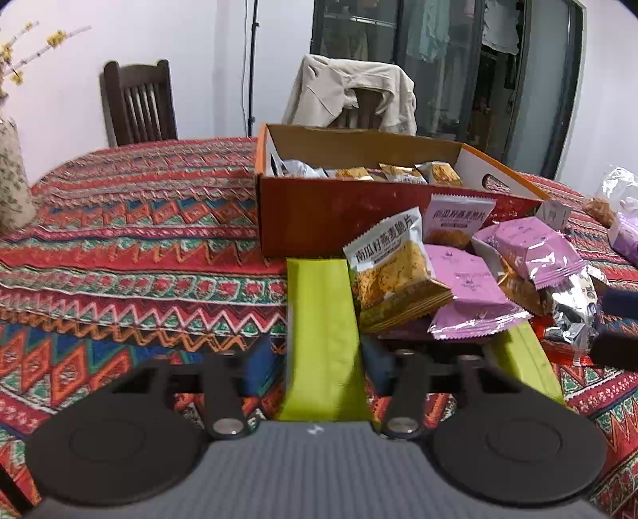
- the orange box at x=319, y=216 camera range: 22 cm
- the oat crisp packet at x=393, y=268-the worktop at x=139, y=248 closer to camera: the oat crisp packet
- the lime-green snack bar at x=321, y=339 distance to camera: 14 cm
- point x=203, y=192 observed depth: 33 cm
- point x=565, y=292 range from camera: 18 cm
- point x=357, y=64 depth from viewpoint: 102 cm
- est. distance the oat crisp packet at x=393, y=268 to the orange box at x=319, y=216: 8 cm
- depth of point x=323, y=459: 5 cm
